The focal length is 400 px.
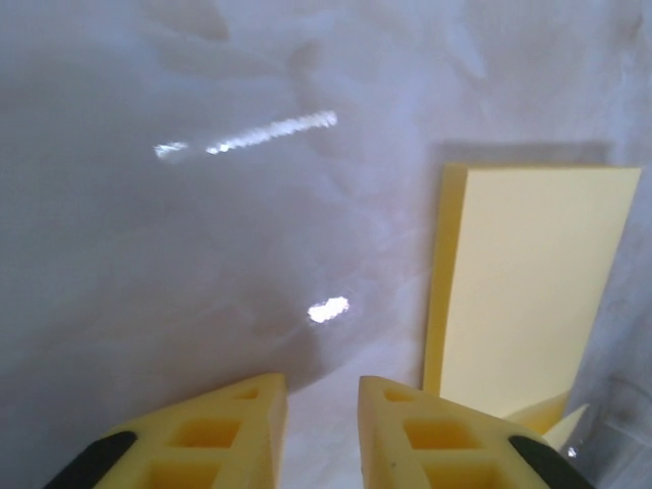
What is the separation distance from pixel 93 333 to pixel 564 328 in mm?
161

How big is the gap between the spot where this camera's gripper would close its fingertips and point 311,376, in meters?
0.006

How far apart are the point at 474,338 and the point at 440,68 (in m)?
0.077

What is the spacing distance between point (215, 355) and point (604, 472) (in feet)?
0.897

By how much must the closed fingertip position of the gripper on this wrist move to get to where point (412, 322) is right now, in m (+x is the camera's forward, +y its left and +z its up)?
(0.019, -0.025, 0.013)

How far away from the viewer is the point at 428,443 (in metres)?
0.072

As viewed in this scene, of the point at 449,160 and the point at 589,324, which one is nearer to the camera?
the point at 449,160

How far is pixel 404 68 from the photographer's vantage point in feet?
0.295

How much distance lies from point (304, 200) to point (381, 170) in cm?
2.1

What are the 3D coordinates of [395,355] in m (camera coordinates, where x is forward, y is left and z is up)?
(0.112, -0.021, -0.030)

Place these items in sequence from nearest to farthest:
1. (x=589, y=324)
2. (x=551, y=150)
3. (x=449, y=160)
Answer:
(x=449, y=160) → (x=551, y=150) → (x=589, y=324)

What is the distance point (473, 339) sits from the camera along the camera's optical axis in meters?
0.121

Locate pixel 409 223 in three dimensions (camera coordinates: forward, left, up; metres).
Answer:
(0.102, -0.023, 0.006)

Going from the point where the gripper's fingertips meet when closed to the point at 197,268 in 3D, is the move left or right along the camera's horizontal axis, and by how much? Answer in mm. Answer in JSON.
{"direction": "left", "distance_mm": 24}

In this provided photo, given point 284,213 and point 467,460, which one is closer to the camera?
point 467,460

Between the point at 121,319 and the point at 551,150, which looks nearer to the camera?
the point at 121,319

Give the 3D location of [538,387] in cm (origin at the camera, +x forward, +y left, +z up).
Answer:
(15.8, -8.7, -5.5)

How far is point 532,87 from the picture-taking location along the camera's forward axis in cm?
11.6

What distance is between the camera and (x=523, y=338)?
0.454 feet

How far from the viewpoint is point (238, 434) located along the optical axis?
64mm

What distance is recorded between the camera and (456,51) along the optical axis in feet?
0.317

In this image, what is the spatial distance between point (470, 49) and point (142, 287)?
3.68 inches

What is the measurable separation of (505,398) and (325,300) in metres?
0.093

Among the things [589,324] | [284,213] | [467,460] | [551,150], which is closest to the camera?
[467,460]

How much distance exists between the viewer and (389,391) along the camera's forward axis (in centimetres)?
8.1

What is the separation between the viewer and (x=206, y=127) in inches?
2.77

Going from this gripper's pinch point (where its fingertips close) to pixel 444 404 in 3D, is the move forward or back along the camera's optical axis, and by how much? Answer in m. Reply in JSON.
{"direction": "back", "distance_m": 0.019}
